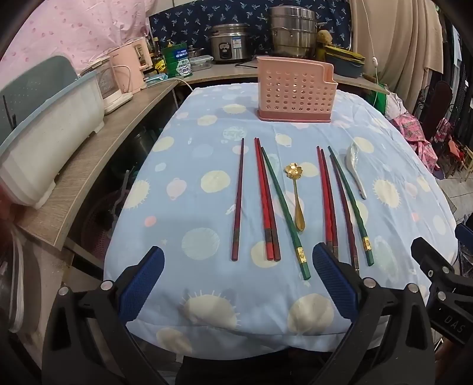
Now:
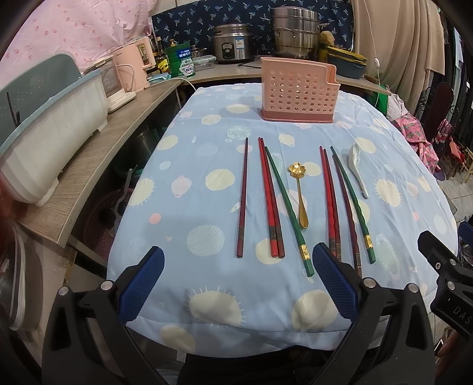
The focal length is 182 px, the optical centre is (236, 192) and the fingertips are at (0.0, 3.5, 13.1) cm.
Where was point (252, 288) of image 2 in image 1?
[248, 292]
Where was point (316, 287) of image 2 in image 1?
[313, 291]
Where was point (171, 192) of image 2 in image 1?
[166, 195]
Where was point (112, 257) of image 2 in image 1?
[108, 260]
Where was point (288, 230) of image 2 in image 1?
[285, 233]
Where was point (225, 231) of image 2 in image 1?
[220, 234]
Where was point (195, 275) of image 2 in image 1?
[191, 278]
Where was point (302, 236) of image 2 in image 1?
[298, 238]
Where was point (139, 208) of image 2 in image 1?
[135, 211]
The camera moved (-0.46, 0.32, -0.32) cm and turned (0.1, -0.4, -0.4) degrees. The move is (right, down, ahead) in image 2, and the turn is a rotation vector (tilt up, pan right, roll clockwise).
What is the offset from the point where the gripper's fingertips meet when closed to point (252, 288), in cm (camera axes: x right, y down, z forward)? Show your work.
Same point in image 1: (248, 292)
Lens distortion: too large to triangulate
Depth by eye ≈ 17.9 cm
Right of the camera ≈ 1.7 cm
Down from the camera ≈ 10.6 cm
Offset = (right, down, depth) − fingertips = (1.7, 10.6, 17.9) − (0.0, 3.5, 13.1) = (1.7, 7.1, 4.8) cm
Would the fingertips close on that exact spot? no
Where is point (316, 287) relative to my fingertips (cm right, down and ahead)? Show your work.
Same point in image 1: (313, 291)
Lens distortion: too large to triangulate
Depth by eye ≈ 17.0 cm
Right of the camera ≈ 9.0 cm
Down from the camera ≈ 10.7 cm
Offset = (right, down, depth) − fingertips = (9.0, 10.7, 17.0) − (0.0, 3.5, 13.1) = (9.0, 7.2, 3.9) cm
Would the fingertips close on that exact spot? no
